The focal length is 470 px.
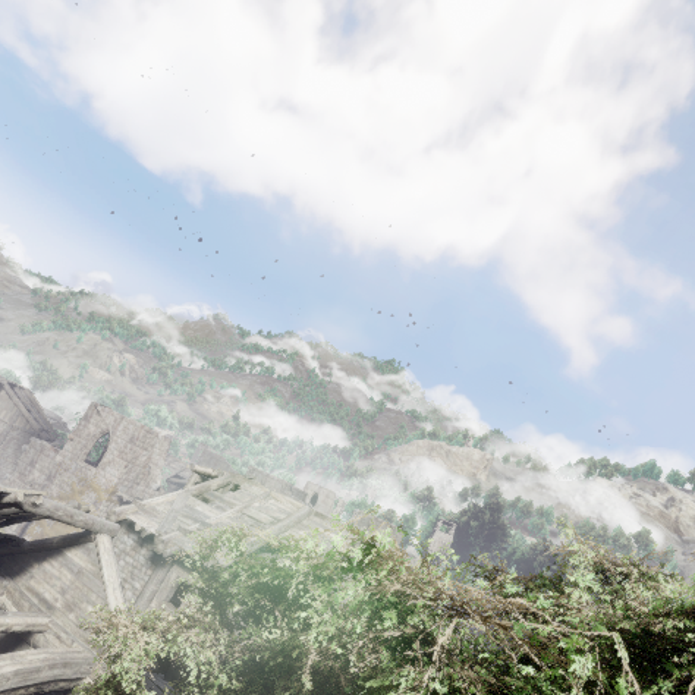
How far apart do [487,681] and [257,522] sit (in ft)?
52.9

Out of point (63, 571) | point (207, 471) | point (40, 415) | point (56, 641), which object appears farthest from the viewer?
point (40, 415)

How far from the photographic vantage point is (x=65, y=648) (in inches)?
429

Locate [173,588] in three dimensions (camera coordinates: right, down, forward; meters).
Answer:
(-6.13, 8.54, 15.52)

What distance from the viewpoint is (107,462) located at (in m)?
32.5

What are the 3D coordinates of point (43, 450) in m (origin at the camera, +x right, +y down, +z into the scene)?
(-24.50, 8.47, 35.80)

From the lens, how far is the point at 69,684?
34.9 ft

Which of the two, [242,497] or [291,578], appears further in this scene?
[242,497]

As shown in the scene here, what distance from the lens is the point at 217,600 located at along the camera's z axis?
9.63m

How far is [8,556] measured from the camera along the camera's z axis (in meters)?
13.8

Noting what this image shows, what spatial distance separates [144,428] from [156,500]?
54.9 feet

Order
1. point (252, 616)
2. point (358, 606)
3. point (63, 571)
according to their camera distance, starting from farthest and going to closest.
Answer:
point (63, 571) > point (252, 616) > point (358, 606)

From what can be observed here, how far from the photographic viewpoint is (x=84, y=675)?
1083 centimetres

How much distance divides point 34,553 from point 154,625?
28.7 feet

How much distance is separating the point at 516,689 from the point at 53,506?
41.8ft

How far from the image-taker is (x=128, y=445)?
3277 cm

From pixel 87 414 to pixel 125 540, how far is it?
71.6 ft

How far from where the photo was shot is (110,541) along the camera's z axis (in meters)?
13.2

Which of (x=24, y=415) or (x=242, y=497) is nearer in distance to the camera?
(x=242, y=497)

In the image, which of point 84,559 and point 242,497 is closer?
point 84,559

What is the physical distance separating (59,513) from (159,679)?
5658 mm

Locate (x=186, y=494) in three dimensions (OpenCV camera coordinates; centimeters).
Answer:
(-677, 628, 1889)

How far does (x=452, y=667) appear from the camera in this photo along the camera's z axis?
3533 millimetres
